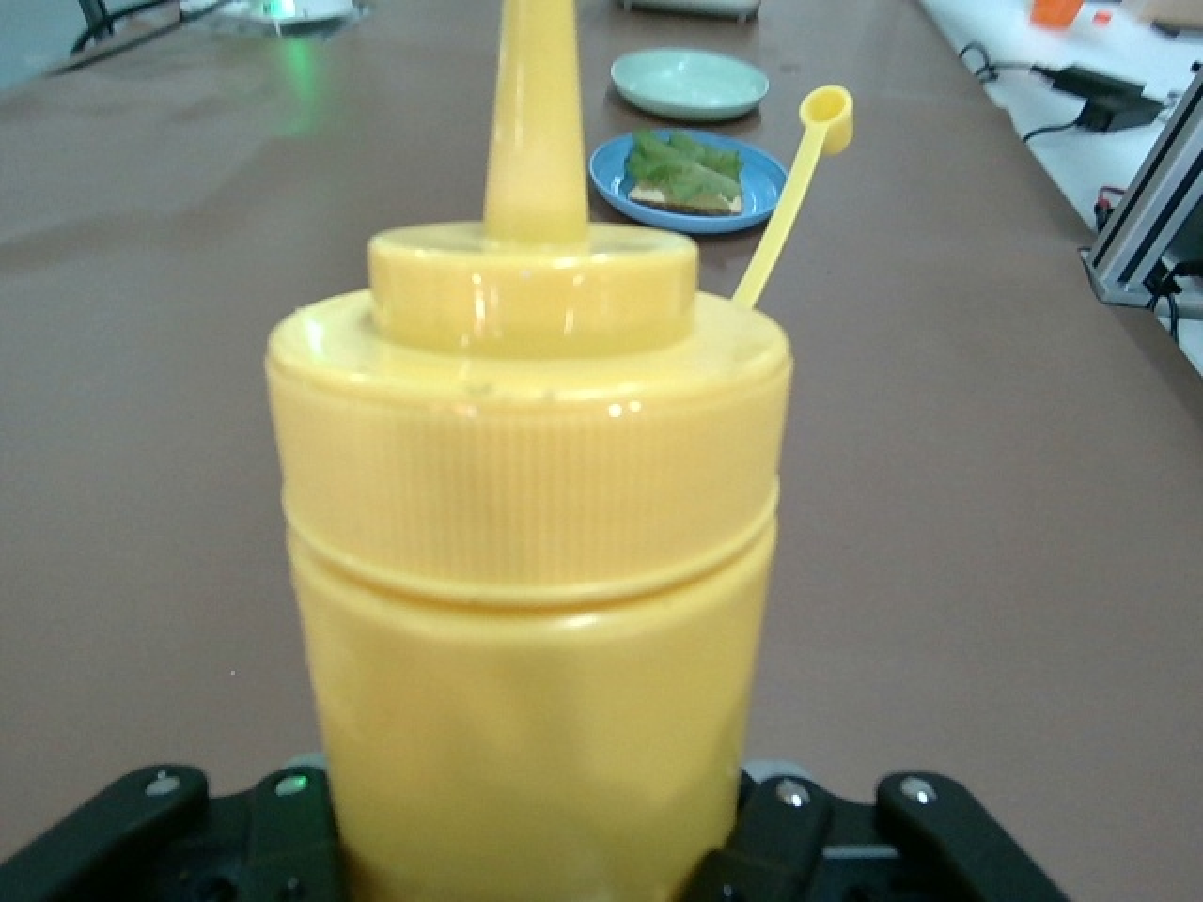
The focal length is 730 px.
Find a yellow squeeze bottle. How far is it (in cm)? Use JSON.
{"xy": [529, 431], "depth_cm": 6.7}
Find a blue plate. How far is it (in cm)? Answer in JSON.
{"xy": [762, 179], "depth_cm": 74.1}
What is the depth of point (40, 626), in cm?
35.7
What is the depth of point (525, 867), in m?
0.081
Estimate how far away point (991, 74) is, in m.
1.074
